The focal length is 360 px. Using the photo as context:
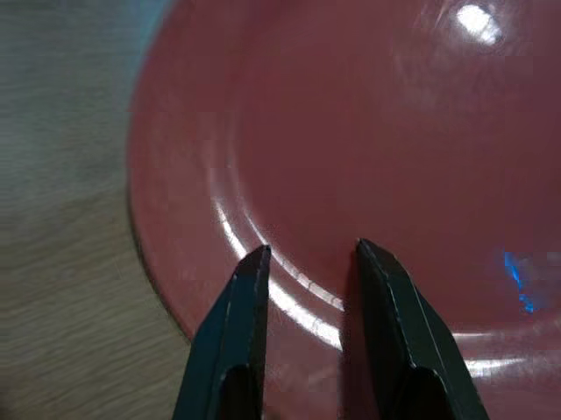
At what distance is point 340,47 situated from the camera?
0.419 feet

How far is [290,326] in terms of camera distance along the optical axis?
11.4 centimetres

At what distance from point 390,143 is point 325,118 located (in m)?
0.02

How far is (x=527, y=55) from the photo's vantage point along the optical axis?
0.395 ft

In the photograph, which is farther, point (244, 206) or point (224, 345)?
point (244, 206)

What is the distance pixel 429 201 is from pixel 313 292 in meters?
0.05

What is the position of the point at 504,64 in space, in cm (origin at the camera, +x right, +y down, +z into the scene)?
(7.4, -4.8, 12.0)

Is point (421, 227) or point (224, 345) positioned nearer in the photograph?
point (224, 345)

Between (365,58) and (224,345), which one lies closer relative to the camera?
(224,345)

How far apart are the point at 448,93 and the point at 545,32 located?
3.7cm

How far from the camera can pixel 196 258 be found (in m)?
0.11

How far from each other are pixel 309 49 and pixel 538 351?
0.12m

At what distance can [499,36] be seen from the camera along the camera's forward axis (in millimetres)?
118

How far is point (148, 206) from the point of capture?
0.367ft

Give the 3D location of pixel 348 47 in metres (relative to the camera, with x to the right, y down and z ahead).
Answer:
(0.023, -0.057, 0.126)

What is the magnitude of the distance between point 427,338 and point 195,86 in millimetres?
102

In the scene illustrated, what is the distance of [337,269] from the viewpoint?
4.56 inches

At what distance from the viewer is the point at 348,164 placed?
11.9 cm

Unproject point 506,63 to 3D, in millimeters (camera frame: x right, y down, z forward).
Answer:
(75, -49, 120)

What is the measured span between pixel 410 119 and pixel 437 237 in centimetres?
4.0

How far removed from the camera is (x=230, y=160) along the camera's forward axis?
12.7 centimetres
